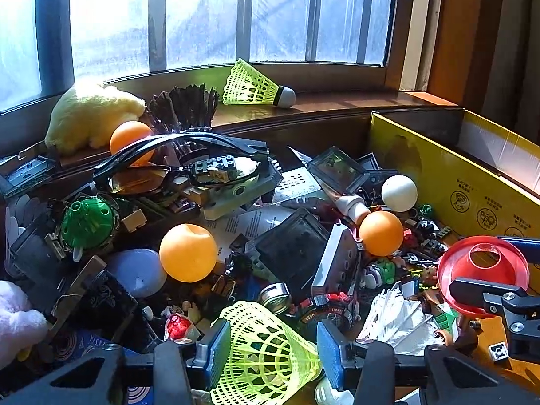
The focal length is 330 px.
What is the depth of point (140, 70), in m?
0.328
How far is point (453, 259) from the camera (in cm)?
20.9
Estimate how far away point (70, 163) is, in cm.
24.7
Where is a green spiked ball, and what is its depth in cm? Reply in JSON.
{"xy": [88, 222], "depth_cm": 20.4}
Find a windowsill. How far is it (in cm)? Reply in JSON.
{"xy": [344, 104], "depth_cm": 42.7}
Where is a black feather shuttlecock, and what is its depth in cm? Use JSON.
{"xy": [187, 106], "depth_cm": 26.5}
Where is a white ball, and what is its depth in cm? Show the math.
Location: (398, 193)
Edges: (399, 174), (399, 212)
Size in the image = 212 − 174 = 38 px
Real size ≈ 4.0 cm
Distance from the camera = focal length × real size / size in the image = 330 × 4.0 / 38 = 34.7 cm
